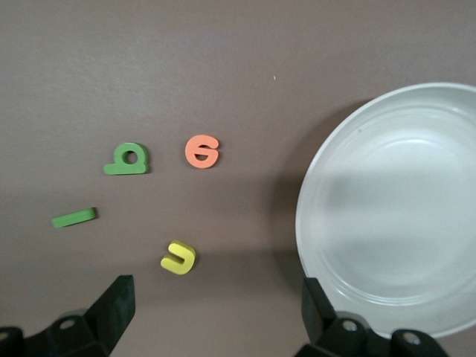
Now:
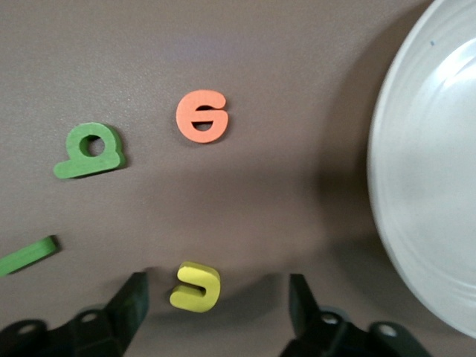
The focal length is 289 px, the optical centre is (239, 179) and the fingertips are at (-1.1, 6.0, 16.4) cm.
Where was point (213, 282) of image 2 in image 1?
[190, 257]
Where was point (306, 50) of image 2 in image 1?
[278, 119]
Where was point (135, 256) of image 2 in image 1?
[144, 230]
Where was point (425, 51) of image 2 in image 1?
[354, 135]
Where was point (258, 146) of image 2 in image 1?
[235, 175]
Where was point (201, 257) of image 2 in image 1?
[185, 239]
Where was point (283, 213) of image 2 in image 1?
[244, 219]
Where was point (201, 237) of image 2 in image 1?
[188, 226]
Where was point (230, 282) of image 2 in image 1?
[202, 258]
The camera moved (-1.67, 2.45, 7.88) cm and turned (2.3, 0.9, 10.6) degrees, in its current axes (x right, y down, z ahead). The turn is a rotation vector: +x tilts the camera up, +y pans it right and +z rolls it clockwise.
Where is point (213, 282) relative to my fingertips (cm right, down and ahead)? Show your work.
Same point in image 1: (190, 257)
Lens distortion: small
Without the rotation = (190, 257) rotated by (-2.3, -0.9, -10.6) degrees = (201, 278)
Shift in x = 201 − 213 = -12 px
Pixels from centre = 201 − 239 = -38 px
Depth = (focal length × move right − pixels from centre × move ahead) / shift = (289 × (-1.67) − (-38) × 7.88) / (-12) = (-482.63 − (-299.44)) / (-12) = -183.19 / (-12) = 15.3 cm
Right of the camera = (x − centre x) × depth / focal length = (213 − 239) × 15.3 / 289 = -1.4 cm
Down from the camera = (y − centre y) × depth / focal length = (282 − 179) × 15.3 / 289 = 5.5 cm
From the fingertips = (right, down, depth) − fingertips = (-1.4, 5.5, 15.3) − (-1.1, 6.0, 16.4) = (-0.3, -0.5, -1.1) cm
Is that point where the fingertips would close? yes
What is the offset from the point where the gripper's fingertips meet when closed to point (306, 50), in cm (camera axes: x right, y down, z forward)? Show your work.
Same point in image 1: (278, 119)
Lens distortion: small
Without the rotation = (278, 119) rotated by (-2.3, -0.9, -10.6) degrees = (263, 125)
Shift in y = 125 − 50 = 75 px
Pixels from centre = 125 − 179 = -54 px
Depth = (focal length × move down − pixels from centre × move ahead) / shift = (289 × 2.45 − (-54) × 7.88) / 75 = (708.05 − (-425.52)) / 75 = 1133.57 / 75 = 15.1 cm
Right of the camera = (x − centre x) × depth / focal length = (306 − 239) × 15.1 / 289 = 3.5 cm
Down from the camera = (y − centre y) × depth / focal length = (50 − 179) × 15.1 / 289 = -6.7 cm
From the fingertips = (right, down, depth) − fingertips = (3.5, -6.7, 15.1) − (-1.1, 6.0, 16.4) = (4.6, -12.7, -1.3) cm
Is that point where the fingertips would close? no
